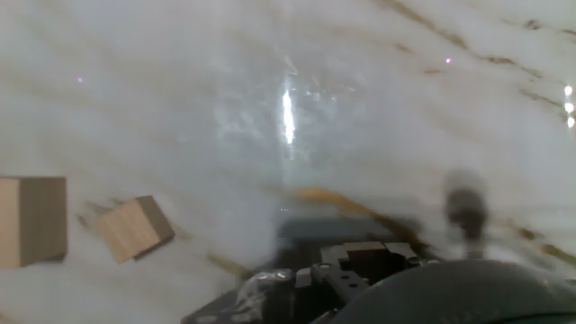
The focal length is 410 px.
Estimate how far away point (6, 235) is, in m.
0.24
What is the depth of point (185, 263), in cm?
27.6
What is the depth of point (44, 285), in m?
0.28
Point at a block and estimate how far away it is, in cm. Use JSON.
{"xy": [32, 194], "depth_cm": 24.8}
